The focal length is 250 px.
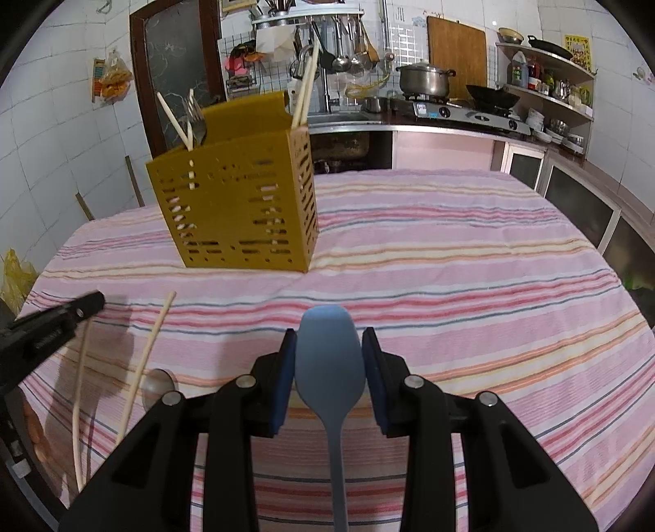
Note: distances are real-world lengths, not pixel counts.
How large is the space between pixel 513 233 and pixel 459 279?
0.132m

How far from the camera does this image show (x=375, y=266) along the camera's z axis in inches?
9.12

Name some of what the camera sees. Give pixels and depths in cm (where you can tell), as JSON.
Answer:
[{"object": "blue spoon", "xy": [330, 368], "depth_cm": 9.7}, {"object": "metal spoon", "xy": [158, 387], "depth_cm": 14.8}, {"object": "yellow bag", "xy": [14, 278]}, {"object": "fork", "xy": [197, 119], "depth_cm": 21.6}, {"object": "stove", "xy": [459, 113], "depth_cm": 84.6}, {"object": "pink striped cloth", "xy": [450, 266], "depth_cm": 22.2}]

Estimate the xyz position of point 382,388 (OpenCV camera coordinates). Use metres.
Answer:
(0.018, 0.039, 0.075)

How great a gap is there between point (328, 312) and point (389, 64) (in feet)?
4.989

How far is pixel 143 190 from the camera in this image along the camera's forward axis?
1.460 meters

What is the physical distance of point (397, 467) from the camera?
106 millimetres

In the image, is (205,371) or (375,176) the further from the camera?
(375,176)

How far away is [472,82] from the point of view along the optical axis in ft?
3.514

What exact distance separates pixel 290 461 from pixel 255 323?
11.0 cm

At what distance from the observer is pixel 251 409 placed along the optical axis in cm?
6.6

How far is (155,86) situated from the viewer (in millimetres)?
1003

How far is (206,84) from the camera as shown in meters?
1.082

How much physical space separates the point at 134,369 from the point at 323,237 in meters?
0.235

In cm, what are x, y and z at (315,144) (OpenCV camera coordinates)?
(-5.3, -51.2, 94.6)

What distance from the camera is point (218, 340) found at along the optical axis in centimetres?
18.2

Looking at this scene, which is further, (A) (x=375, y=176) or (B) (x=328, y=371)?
(A) (x=375, y=176)

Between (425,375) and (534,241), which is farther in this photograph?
(534,241)
